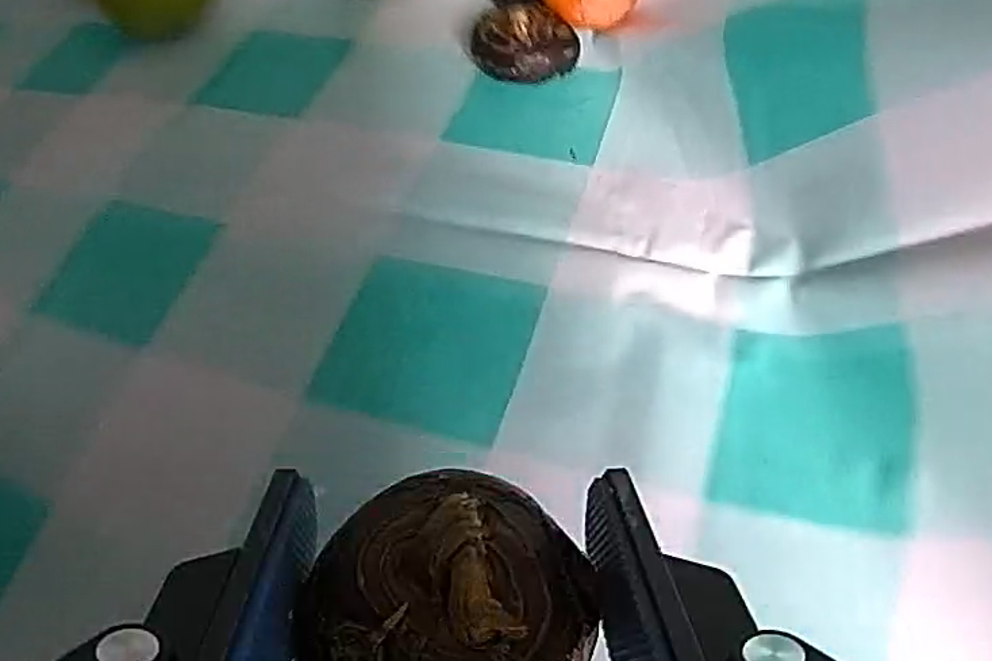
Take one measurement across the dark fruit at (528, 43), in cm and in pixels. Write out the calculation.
Real span ≈ 4.2 cm
Opposite edges: (469, 43), (580, 43)
Apparent span = 580 - 469 = 111 px
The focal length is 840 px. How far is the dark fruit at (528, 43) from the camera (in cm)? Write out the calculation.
Distance from the camera = focal length · real span / apparent span = 840 · 4.2 / 111 = 31.8 cm
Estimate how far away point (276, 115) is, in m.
0.320
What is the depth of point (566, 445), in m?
0.217
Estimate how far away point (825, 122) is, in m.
0.217
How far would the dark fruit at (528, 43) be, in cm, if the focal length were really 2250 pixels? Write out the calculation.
Distance from the camera = focal length · real span / apparent span = 2250 · 4.2 / 111 = 85.1 cm
